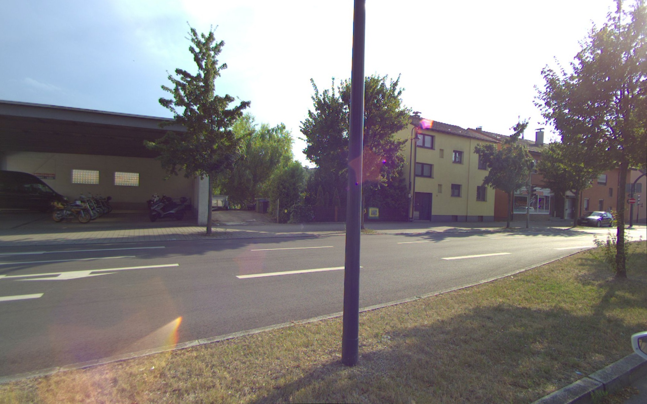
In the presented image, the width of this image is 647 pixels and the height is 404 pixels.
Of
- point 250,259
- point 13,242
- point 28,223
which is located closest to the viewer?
point 250,259

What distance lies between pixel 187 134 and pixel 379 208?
14.8 m

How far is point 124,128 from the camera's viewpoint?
62.3ft

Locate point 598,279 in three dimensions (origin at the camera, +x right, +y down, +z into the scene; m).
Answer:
(5.05, 1.33, 6.15)

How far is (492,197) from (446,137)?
816 centimetres

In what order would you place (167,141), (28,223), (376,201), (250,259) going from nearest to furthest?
(250,259)
(167,141)
(28,223)
(376,201)

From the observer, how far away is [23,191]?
2211 cm

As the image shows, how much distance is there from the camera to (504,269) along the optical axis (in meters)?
7.54

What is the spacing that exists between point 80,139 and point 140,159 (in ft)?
38.9

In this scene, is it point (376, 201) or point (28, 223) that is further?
point (376, 201)

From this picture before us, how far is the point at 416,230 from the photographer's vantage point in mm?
18669

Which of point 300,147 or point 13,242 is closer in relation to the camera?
point 13,242

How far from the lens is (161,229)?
47.2 ft

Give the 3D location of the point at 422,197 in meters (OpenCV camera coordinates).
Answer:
(7.73, -0.56, 26.57)

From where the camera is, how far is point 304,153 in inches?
668

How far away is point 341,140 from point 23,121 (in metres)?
16.0

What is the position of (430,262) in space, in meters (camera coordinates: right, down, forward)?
(2.66, 1.40, 8.41)

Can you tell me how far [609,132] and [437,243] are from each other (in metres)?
7.01

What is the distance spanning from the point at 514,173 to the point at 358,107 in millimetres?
25457

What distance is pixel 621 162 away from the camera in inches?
258

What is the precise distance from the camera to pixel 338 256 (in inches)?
356

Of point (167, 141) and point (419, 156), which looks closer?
point (167, 141)

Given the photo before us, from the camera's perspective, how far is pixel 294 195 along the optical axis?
24674 millimetres
